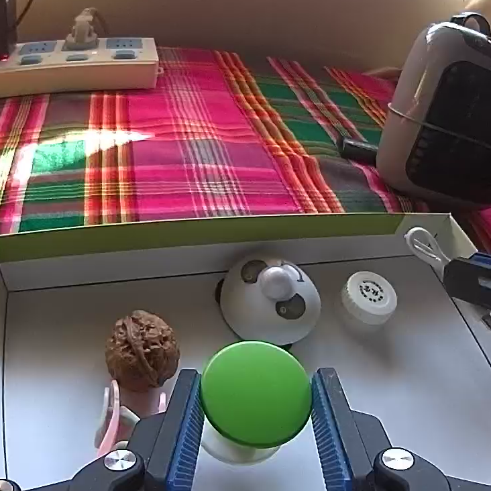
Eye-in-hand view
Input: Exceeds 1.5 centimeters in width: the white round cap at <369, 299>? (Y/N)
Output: Y
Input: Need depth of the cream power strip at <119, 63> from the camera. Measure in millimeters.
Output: 295 millimeters
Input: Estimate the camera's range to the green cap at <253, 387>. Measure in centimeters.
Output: 11.4 centimeters
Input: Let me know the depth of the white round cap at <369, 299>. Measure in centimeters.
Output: 18.7 centimeters
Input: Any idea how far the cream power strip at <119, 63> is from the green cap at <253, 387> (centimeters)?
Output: 29.6 centimeters
